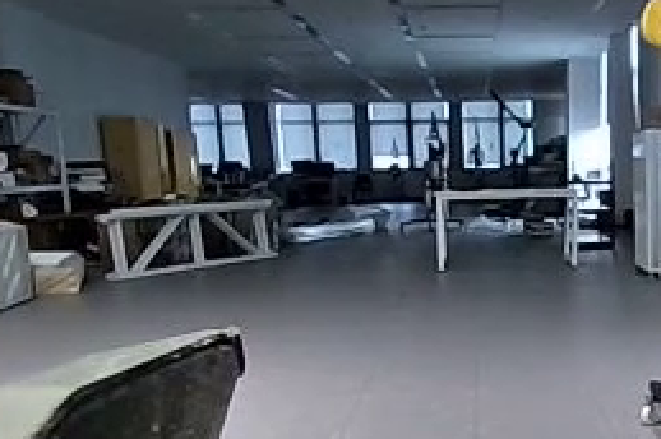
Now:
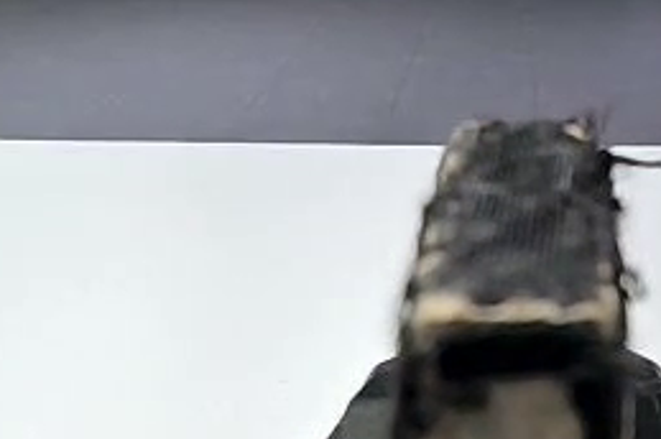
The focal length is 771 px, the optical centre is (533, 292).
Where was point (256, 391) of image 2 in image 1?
out of view
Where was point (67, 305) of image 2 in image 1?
out of view
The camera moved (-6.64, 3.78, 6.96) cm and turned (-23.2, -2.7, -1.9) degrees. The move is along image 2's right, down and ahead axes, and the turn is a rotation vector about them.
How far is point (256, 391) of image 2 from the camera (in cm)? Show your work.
Match in image 1: out of view, so can't triangulate
Estimated depth ≈ 24.2 cm
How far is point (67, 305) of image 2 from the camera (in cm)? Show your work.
Match in image 1: out of view, so can't triangulate
Estimated depth ≈ 28.3 cm
